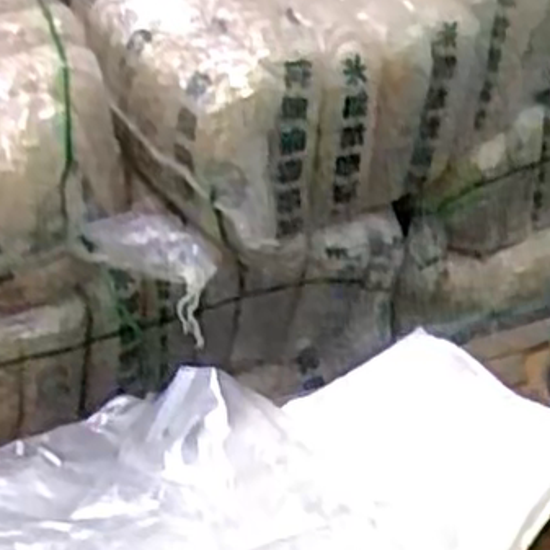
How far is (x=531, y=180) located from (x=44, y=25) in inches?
23.53

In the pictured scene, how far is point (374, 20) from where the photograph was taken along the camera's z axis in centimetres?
108.4

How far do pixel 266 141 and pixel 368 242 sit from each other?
22.6cm

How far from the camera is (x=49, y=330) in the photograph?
104.1 centimetres

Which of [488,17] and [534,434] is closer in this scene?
[534,434]

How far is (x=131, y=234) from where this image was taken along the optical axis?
0.980m

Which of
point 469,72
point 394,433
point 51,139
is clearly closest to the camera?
point 394,433

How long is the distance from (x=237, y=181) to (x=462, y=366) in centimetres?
29.3

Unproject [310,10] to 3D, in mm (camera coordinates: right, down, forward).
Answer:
(37, -260, 1060)

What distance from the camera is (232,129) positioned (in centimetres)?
99.9

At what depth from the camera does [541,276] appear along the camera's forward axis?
1365 mm

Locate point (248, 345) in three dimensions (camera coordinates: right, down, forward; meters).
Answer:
(-0.029, 0.080, 1.201)

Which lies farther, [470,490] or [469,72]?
[469,72]

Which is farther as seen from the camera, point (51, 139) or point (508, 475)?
point (51, 139)

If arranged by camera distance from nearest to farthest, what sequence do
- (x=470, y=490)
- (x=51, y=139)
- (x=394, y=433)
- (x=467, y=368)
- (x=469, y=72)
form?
(x=470, y=490) → (x=394, y=433) → (x=467, y=368) → (x=51, y=139) → (x=469, y=72)

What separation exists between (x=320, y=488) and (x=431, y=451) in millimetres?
106

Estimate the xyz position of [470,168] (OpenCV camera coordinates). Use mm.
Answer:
(224, -122, 1197)

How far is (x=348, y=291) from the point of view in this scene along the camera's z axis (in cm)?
119.6

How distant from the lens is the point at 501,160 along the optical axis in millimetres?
1235

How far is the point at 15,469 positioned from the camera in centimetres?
76.5

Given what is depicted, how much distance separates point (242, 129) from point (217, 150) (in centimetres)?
3.3

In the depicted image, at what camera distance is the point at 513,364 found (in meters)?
0.923

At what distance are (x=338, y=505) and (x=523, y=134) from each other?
0.697m
